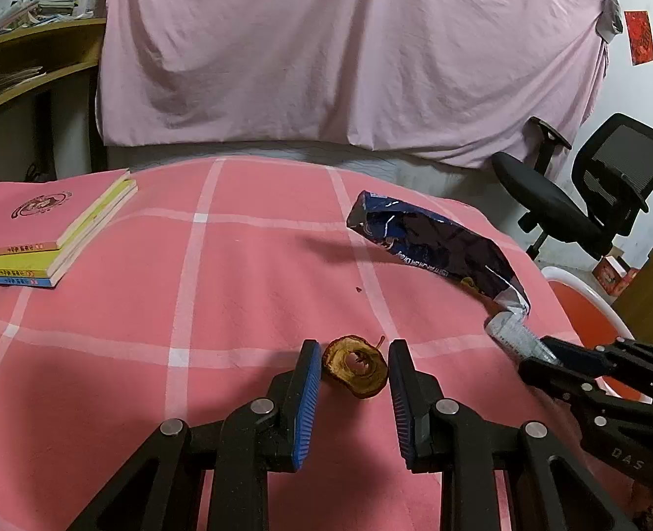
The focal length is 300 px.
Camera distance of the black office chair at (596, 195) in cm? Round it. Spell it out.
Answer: eighty-two centimetres
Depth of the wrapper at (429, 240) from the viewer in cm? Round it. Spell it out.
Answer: seventeen centimetres
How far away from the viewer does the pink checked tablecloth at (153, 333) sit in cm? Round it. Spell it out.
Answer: twelve centimetres
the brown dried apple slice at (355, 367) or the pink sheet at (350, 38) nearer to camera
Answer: the brown dried apple slice
